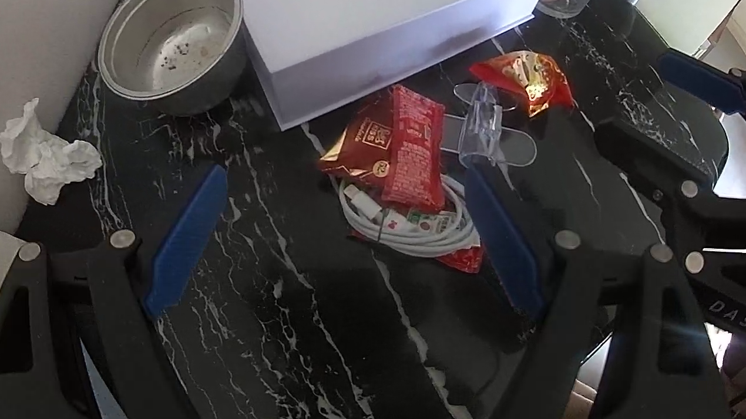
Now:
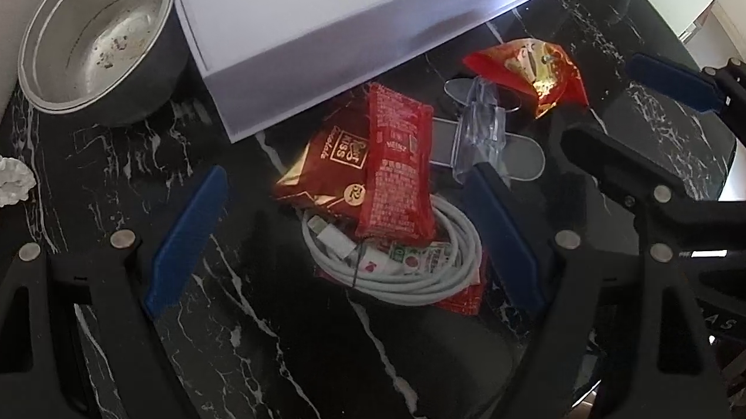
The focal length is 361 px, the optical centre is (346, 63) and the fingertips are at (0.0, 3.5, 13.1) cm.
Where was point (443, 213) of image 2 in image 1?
[450, 189]
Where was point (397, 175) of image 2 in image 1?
[414, 154]
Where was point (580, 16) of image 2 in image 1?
[576, 33]
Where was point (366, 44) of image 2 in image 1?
[393, 54]
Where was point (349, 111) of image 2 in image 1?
[377, 107]
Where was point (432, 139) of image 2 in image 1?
[443, 130]
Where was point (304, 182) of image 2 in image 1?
[342, 158]
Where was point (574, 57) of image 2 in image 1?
[565, 67]
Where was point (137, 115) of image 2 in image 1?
[202, 107]
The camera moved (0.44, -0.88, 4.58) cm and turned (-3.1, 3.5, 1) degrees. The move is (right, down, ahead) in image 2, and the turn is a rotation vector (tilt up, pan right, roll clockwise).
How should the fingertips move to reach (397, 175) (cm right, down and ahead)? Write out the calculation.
Match in image 1: (414, 154)
Lens distortion: small
Without the rotation = (414, 154) rotated by (3.1, -3.5, -1) degrees = (392, 132)
Disparity in y = 132 - 175 = -43 px
Pixels from centre = 132 - 63 = 69 px
Depth = (focal length × move down - pixels from centre × move ahead) / disparity = (361 × (-0.88) - 69 × 4.58) / (-43) = (-317.68 - 316.02) / (-43) = -633.7 / (-43) = 14.7 cm
Right of the camera ≈ 2.1 cm
Down from the camera ≈ 4.8 cm
Offset = (right, down, depth) - fingertips = (2.1, 4.8, 14.7) - (0.0, 3.5, 13.1) = (2.1, 1.3, 1.6) cm
Would the fingertips close on that exact spot? maybe
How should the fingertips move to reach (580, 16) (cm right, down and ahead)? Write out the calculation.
Match in image 1: (576, 33)
Lens distortion: noticeable, but triangulation still works here
Without the rotation = (576, 33) rotated by (3.1, -3.5, -1) degrees = (547, 11)
Disparity in x = 547 - 580 = -33 px
Pixels from centre = 547 - 346 = 201 px
Depth = (focal length × move right - pixels from centre × move ahead) / disparity = (361 × 0.44 - 201 × 4.58) / (-33) = (158.84 - 920.58) / (-33) = -761.74 / (-33) = 23.1 cm
Right of the camera ≈ 17.7 cm
Down from the camera ≈ -3.5 cm
Offset = (right, down, depth) - fingertips = (17.7, -3.5, 23.1) - (0.0, 3.5, 13.1) = (17.7, -7.0, 10.0) cm
Would the fingertips close on that exact spot? no
